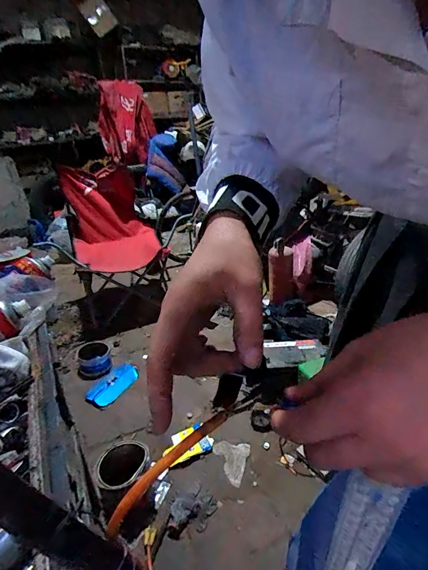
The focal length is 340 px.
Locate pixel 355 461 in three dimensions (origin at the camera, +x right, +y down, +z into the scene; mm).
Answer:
(77, 97, 188)

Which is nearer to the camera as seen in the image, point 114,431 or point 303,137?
point 303,137

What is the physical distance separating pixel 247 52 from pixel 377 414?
0.834 ft

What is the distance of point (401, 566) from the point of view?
2.639ft

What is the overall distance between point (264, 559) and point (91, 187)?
6.486 ft

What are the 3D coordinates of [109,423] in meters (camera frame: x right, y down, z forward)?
(-0.419, 0.553, 1.366)

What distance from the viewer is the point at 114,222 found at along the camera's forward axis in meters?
2.186

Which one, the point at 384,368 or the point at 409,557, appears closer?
the point at 384,368

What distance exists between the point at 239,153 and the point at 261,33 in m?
0.109

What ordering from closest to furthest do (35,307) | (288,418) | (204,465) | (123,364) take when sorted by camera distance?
1. (288,418)
2. (35,307)
3. (204,465)
4. (123,364)

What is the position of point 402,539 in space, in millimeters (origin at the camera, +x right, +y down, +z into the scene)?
(464, 625, 840)

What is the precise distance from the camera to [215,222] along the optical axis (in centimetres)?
28.4

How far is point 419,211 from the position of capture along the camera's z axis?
0.242 metres

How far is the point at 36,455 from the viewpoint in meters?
0.329

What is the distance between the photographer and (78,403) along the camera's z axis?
4.455 ft

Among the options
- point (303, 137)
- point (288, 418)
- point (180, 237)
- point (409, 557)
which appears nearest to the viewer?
point (288, 418)

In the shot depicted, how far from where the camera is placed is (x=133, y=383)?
1.523 metres

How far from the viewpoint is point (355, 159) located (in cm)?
24.1

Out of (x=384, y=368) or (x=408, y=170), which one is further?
(x=408, y=170)

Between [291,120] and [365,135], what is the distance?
0.204 feet

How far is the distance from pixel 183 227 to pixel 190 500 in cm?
191.9

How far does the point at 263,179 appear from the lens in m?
0.325

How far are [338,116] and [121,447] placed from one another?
105.9 centimetres
